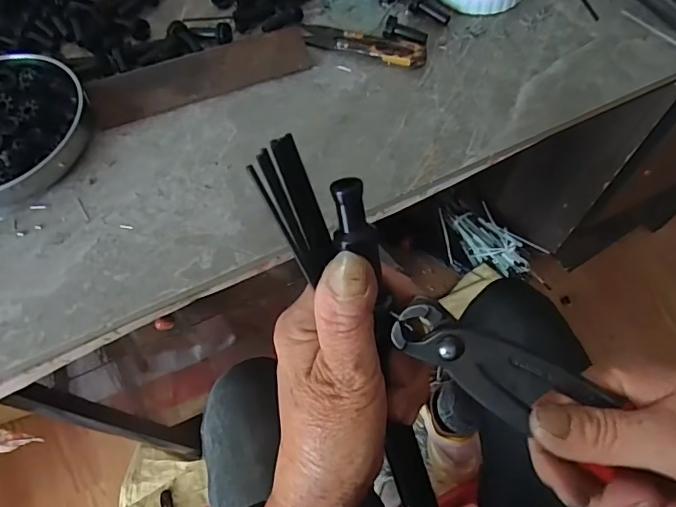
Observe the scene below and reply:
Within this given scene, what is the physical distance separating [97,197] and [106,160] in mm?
37

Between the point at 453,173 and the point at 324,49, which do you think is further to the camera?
the point at 324,49

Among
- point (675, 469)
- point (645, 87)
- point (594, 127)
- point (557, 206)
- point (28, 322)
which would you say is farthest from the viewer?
point (557, 206)

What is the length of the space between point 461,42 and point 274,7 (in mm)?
177

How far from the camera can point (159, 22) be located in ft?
1.59

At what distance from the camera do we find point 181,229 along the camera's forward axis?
1.200 feet

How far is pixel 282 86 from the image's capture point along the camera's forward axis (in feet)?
1.40

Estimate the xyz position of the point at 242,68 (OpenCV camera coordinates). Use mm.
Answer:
(-82, -159, 426)

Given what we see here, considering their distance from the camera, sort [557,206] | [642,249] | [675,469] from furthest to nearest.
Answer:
[642,249] > [557,206] > [675,469]

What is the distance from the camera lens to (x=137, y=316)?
341 mm

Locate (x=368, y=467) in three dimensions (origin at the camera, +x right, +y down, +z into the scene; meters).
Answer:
(0.013, 0.094, 0.218)

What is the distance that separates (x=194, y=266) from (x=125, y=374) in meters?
0.89

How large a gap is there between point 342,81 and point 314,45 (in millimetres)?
49

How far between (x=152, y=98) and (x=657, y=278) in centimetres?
120.3

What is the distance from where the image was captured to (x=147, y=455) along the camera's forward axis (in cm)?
100.1

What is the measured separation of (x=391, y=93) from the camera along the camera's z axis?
41.5cm

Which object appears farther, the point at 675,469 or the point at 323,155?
the point at 323,155

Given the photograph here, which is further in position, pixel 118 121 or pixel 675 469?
pixel 118 121

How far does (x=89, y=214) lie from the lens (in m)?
0.38

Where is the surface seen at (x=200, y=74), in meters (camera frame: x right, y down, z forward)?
(-0.117, -0.151, 0.420)

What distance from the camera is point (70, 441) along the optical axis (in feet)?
3.53

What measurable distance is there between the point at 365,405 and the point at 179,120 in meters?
0.31

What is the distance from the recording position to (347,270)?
0.19m
